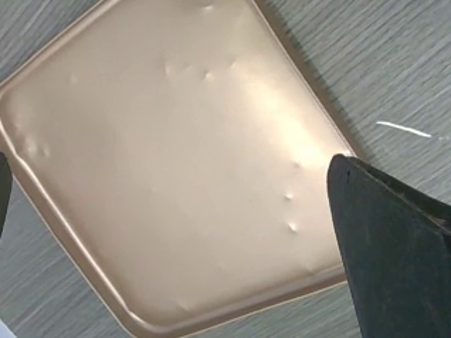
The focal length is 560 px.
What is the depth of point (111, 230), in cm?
33.9
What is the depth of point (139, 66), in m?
0.294
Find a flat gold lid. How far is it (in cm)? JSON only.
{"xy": [172, 155], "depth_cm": 30.4}
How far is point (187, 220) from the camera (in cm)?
31.5
